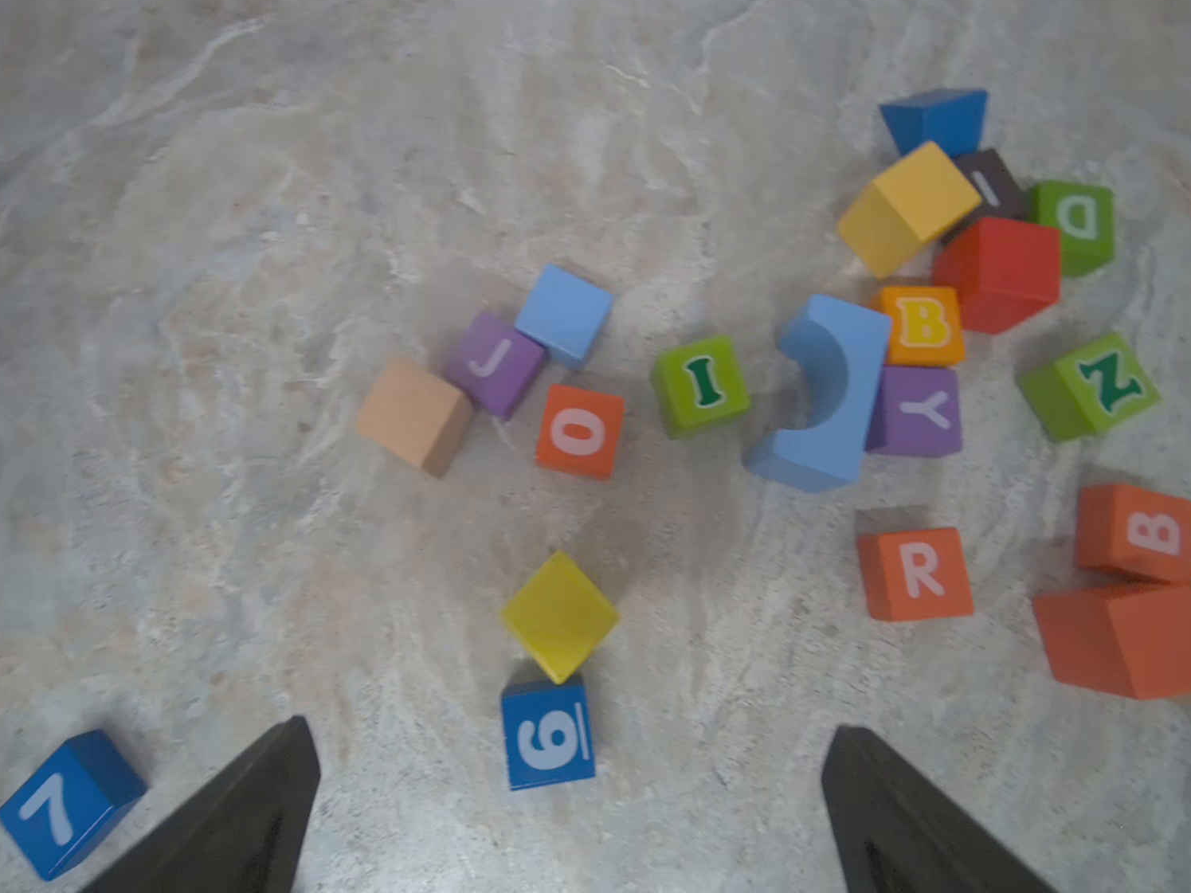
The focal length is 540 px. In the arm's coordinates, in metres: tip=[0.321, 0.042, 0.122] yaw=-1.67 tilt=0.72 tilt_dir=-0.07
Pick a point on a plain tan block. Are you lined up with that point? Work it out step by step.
Plain tan block: pixel (417, 413)
Spot straight below the gripper: (572, 677)
Error right in the image ~ -0.056 m
Error up in the image ~ 0.082 m
Image right, in the arm's axes = (cos(yaw), sin(yaw)) = (cos(-1.67), sin(-1.67)) = (-0.099, -0.995)
Image up, in the arm's axes = (-sin(yaw), cos(yaw)) = (0.995, -0.099)
Move = error right * image right + error up * image up = -0.056 * (-0.099, -0.995) + 0.082 * (0.995, -0.099) = (0.087, 0.048) m
New position = tip + move = (0.321, 0.042) + (0.087, 0.048) = (0.408, 0.090) m
Distance to move = sqrt(0.087**2 + 0.048**2) = 0.099 m
Lined up (within 0.02 m)? 0.099 >= 0.02, so no
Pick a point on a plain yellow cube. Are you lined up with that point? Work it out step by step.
Plain yellow cube: pixel (561, 616)
Spot straight below the gripper: (572, 677)
Error right in the image ~ -0.004 m
Error up in the image ~ 0.018 m
Image right, in the arm's axes = (cos(yaw), sin(yaw)) = (cos(-1.67), sin(-1.67)) = (-0.099, -0.995)
Image up, in the arm's axes = (-sin(yaw), cos(yaw)) = (0.995, -0.099)
Move = error right * image right + error up * image up = -0.004 * (-0.099, -0.995) + 0.018 * (0.995, -0.099) = (0.018, 0.002) m
New position = tip + move = (0.321, 0.042) + (0.018, 0.002) = (0.339, 0.044) m
Distance to move = sqrt(0.018**2 + 0.002**2) = 0.018 m
Lined up (within 0.02 m)? 0.018 < 0.02, so yes
